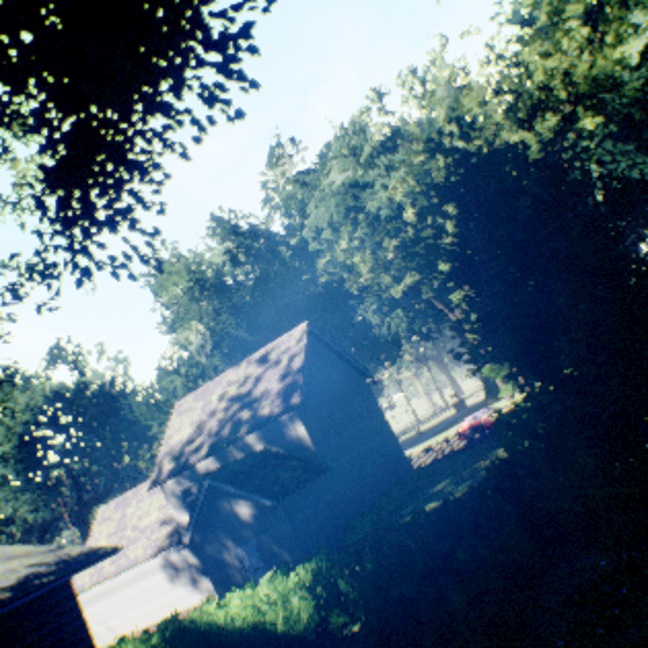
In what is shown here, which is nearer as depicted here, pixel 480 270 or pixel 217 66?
pixel 217 66

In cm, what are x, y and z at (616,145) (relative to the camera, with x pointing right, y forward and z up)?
(2855, 6552, 1761)

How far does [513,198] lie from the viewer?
13.3 metres

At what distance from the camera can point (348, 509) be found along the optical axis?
1316 inches

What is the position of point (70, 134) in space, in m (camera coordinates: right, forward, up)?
(-5.49, 13.81, 4.08)

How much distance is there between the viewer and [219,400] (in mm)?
39707

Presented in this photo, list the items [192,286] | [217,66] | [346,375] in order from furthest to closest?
[192,286] > [346,375] > [217,66]

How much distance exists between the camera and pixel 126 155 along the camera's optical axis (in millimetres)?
13681

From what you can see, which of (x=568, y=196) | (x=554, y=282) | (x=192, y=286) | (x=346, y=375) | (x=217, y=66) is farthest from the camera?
(x=192, y=286)

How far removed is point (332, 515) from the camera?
3192cm

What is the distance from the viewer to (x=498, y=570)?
1292cm

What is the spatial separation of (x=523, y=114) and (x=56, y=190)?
29422mm

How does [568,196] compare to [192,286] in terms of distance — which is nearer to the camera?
[568,196]

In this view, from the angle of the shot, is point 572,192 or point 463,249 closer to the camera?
point 572,192

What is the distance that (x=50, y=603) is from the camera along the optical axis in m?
14.6

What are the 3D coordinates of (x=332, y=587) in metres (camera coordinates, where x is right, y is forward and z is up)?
(0.17, 17.67, -6.92)

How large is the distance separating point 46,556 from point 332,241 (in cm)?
6212

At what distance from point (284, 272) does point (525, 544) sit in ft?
219

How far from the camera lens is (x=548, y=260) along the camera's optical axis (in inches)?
549

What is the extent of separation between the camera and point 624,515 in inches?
602

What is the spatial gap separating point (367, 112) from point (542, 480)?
27843 millimetres

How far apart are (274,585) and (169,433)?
2351 cm

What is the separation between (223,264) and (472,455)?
146 feet
